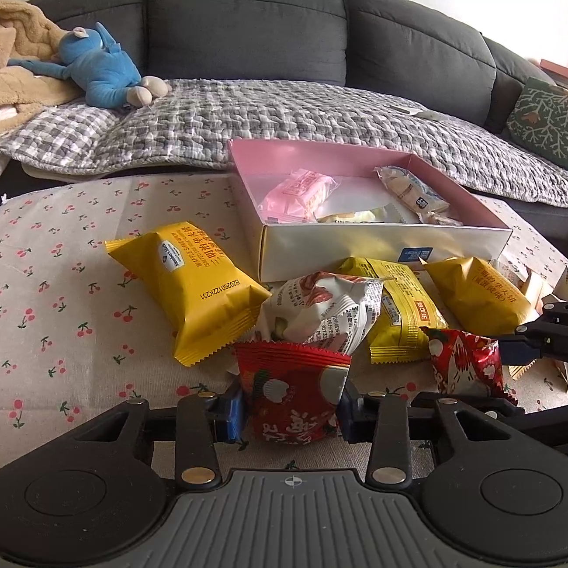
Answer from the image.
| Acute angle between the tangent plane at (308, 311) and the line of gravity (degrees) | 52 |
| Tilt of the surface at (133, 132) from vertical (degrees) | 72 |
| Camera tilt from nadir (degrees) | 49 |
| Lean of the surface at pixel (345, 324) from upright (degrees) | 36 |
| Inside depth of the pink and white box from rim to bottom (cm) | 4.7 |
